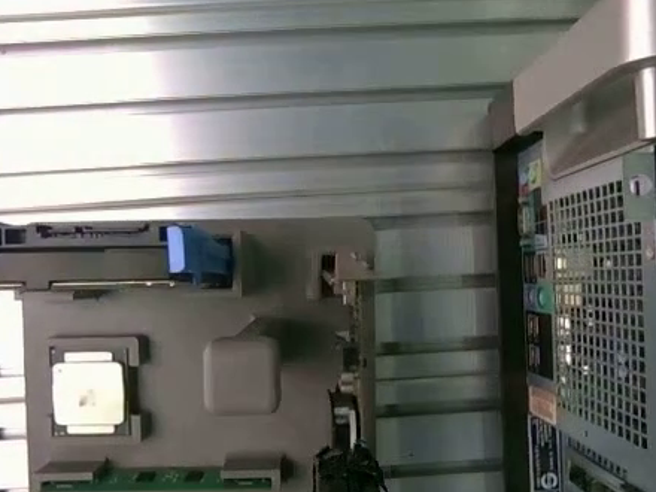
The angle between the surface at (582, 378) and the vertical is 1°.
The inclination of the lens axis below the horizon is 86°.
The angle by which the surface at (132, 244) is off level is 13°.
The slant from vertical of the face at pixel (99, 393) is 88°.
